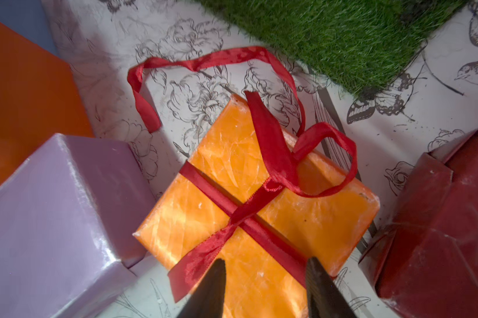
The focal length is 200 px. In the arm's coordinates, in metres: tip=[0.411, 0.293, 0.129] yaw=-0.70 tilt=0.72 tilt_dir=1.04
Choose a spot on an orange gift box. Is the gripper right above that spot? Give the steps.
Orange gift box: at (38, 108)
Where the gripper would land: (273, 254)
Gap right in the image ≈ -0.265 m
Gap up in the image ≈ 0.126 m
Image right, in the arm's axes = (cos(yaw), sin(yaw)) = (cos(-0.70), sin(-0.70)) = (0.765, -0.644)
Image up, in the arm's axes = (-sin(yaw), cos(yaw)) = (0.644, 0.765)
Move = gap right × image right + gap up × image up = -0.265 × (0.765, -0.644) + 0.126 × (0.644, 0.765) = (-0.122, 0.267) m
Goal = tip + move = (0.411, 0.293) + (-0.122, 0.267) = (0.289, 0.560) m
Distance to move = √((-0.122)² + 0.267²) = 0.294 m
Lined up (within 0.02 m)? 0.294 ≥ 0.02, so no
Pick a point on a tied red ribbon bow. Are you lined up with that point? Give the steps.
Tied red ribbon bow: at (282, 160)
Where the gripper would land: (273, 254)
Gap right in the image ≈ 0.008 m
Gap up in the image ≈ 0.056 m
Image right, in the arm's axes = (cos(yaw), sin(yaw)) = (cos(-0.70), sin(-0.70)) = (0.765, -0.644)
Image up, in the arm's axes = (-sin(yaw), cos(yaw)) = (0.644, 0.765)
Move = gap right × image right + gap up × image up = 0.008 × (0.765, -0.644) + 0.056 × (0.644, 0.765) = (0.042, 0.038) m
Goal = tip + move = (0.411, 0.293) + (0.042, 0.038) = (0.453, 0.331) m
Distance to move = √(0.042² + 0.038²) = 0.057 m
Lined up (within 0.02 m)? 0.057 ≥ 0.02, so no
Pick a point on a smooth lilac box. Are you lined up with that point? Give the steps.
Smooth lilac box: at (71, 206)
Where the gripper would land: (273, 254)
Gap right in the image ≈ -0.173 m
Gap up in the image ≈ 0.027 m
Image right, in the arm's axes = (cos(yaw), sin(yaw)) = (cos(-0.70), sin(-0.70)) = (0.765, -0.644)
Image up, in the arm's axes = (-sin(yaw), cos(yaw)) = (0.644, 0.765)
Move = gap right × image right + gap up × image up = -0.173 × (0.765, -0.644) + 0.027 × (0.644, 0.765) = (-0.115, 0.132) m
Goal = tip + move = (0.411, 0.293) + (-0.115, 0.132) = (0.296, 0.425) m
Distance to move = √((-0.115)² + 0.132²) = 0.175 m
Lined up (within 0.02 m)? 0.175 ≥ 0.02, so no
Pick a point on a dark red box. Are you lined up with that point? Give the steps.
Dark red box: at (454, 265)
Where the gripper would land: (273, 254)
Gap right in the image ≈ 0.108 m
Gap up in the image ≈ -0.003 m
Image right, in the arm's axes = (cos(yaw), sin(yaw)) = (cos(-0.70), sin(-0.70)) = (0.765, -0.644)
Image up, in the arm's axes = (-sin(yaw), cos(yaw)) = (0.644, 0.765)
Move = gap right × image right + gap up × image up = 0.108 × (0.765, -0.644) + (-0.003) × (0.644, 0.765) = (0.081, -0.072) m
Goal = tip + move = (0.411, 0.293) + (0.081, -0.072) = (0.492, 0.221) m
Distance to move = √(0.081² + (-0.072)²) = 0.108 m
Lined up (within 0.02 m)? 0.108 ≥ 0.02, so no
